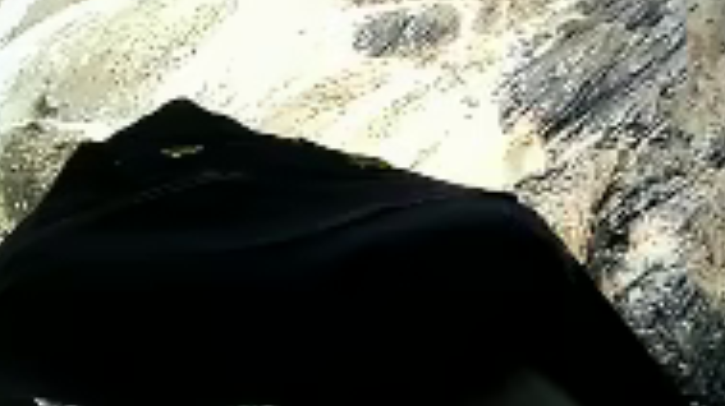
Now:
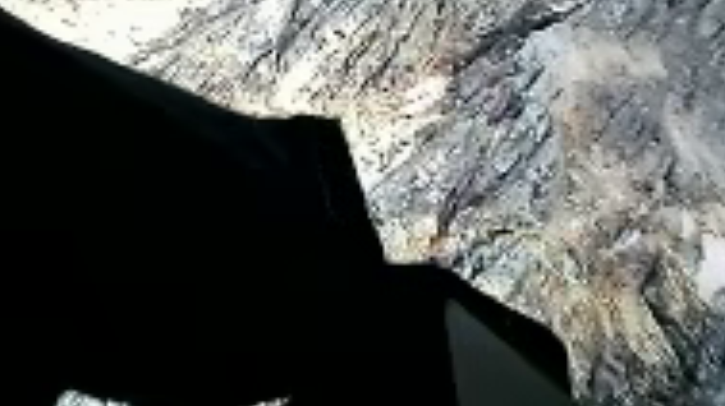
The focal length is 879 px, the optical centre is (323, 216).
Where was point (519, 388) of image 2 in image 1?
on the gripper
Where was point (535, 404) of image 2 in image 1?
on the gripper
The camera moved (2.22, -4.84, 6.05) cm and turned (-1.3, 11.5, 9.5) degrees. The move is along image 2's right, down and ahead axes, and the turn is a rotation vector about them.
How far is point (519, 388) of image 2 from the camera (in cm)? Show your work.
Same point in image 1: it moves with the camera, so can't triangulate
Depth: about 12.5 cm
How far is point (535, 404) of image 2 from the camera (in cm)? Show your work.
Same point in image 1: it moves with the camera, so can't triangulate
Depth: about 12.1 cm
